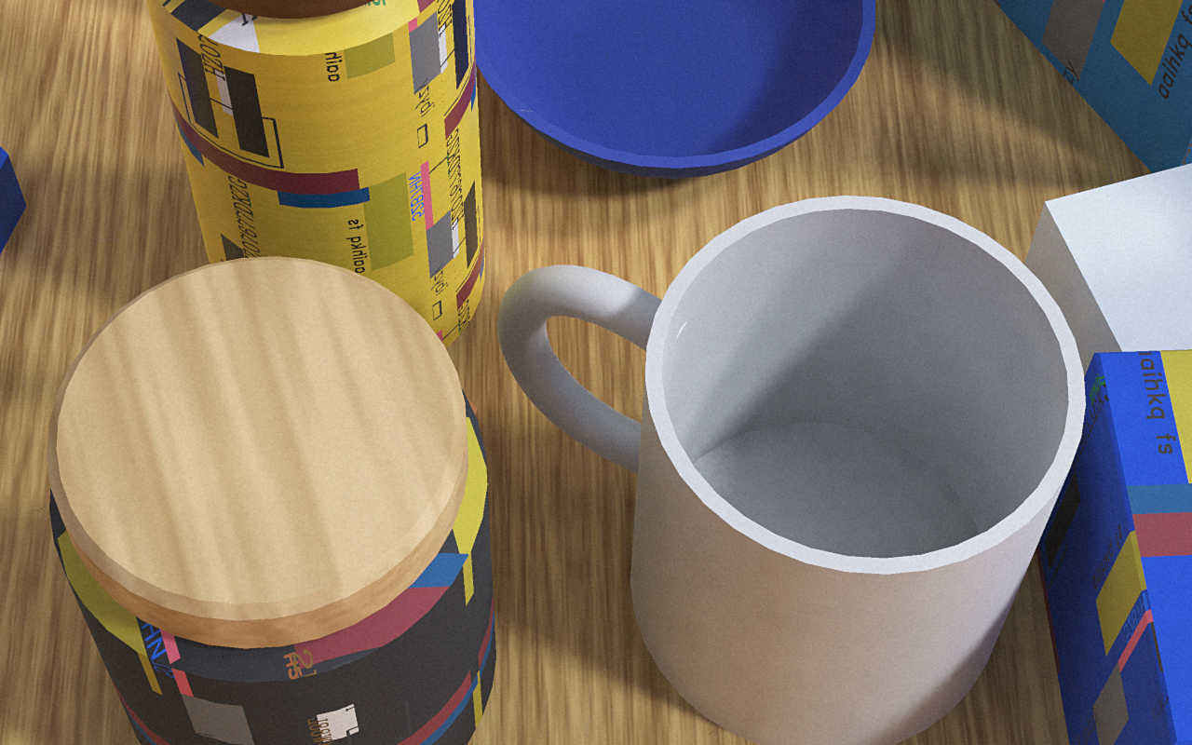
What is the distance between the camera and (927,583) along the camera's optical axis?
0.379 meters

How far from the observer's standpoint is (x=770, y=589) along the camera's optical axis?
38.7 centimetres

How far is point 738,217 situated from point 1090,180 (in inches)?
3.36

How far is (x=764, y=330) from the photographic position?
0.444 meters

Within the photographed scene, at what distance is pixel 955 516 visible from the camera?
18.52 inches

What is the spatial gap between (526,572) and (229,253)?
3.61 inches

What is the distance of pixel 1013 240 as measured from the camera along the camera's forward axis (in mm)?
513

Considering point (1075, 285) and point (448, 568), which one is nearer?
point (448, 568)

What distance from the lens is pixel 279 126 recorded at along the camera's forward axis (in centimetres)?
40.2

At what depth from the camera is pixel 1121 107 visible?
1.709 feet

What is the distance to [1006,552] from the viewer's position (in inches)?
15.12

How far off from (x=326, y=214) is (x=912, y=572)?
0.444 ft

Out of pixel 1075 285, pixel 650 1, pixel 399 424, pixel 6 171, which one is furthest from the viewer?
pixel 650 1

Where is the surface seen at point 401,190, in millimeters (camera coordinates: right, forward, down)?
(-38, 428, -36)

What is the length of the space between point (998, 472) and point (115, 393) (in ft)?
0.595

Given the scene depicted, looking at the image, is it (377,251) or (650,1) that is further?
(650,1)

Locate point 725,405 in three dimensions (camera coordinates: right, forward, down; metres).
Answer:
(0.028, 0.464, 0.007)

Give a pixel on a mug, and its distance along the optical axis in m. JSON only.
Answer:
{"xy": [829, 443], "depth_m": 0.479}
